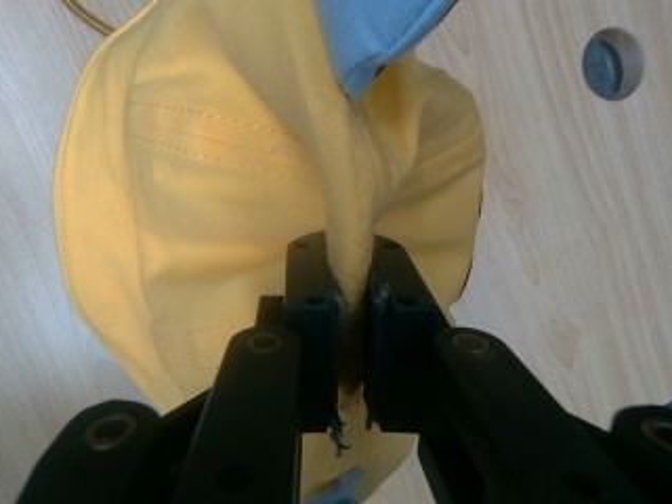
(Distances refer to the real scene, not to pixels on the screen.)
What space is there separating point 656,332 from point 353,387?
0.356m

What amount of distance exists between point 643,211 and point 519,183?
0.338 ft

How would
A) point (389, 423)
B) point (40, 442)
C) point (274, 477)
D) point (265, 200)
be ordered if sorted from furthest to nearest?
1. point (40, 442)
2. point (265, 200)
3. point (389, 423)
4. point (274, 477)

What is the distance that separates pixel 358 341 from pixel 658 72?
36.9 centimetres

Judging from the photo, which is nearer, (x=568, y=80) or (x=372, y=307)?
(x=372, y=307)

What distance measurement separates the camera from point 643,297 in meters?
0.355

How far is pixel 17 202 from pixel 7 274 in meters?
0.041

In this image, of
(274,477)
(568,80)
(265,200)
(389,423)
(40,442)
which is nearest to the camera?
(274,477)

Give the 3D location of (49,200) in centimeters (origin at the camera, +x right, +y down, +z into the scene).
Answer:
(-16.5, -3.0, 24.8)

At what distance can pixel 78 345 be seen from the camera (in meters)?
0.257

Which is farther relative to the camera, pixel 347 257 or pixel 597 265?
pixel 597 265

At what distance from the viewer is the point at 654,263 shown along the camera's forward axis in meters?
0.356

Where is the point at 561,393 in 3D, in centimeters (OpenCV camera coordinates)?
(16.1, 10.2, 34.3)

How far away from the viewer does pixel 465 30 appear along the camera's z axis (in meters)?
0.306

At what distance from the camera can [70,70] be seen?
0.246 meters

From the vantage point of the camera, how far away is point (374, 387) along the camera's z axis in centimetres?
8.3

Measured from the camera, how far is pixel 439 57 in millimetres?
302

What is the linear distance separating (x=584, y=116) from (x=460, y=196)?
23.6cm

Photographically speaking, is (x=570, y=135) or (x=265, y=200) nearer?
(x=265, y=200)

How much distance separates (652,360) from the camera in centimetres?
36.2

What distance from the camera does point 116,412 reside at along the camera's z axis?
5.9 centimetres

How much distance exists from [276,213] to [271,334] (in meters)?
0.055

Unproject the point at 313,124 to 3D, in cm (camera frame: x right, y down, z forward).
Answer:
(-0.4, -2.4, 8.5)
